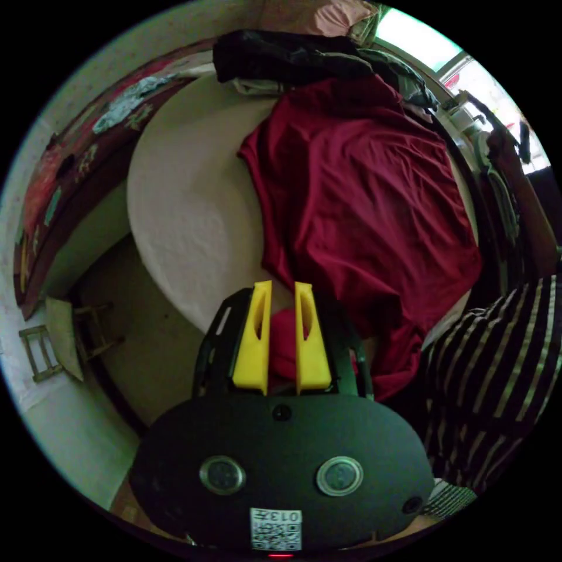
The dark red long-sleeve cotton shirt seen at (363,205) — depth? around 20.2 centimetres
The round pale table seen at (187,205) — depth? around 18.2 centimetres
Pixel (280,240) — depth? around 18.5 centimetres
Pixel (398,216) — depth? around 21.4 centimetres
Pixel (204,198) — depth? around 18.5 centimetres
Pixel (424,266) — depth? around 22.3 centimetres
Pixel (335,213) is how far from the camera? around 19.5 centimetres
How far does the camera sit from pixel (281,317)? around 18.9 centimetres
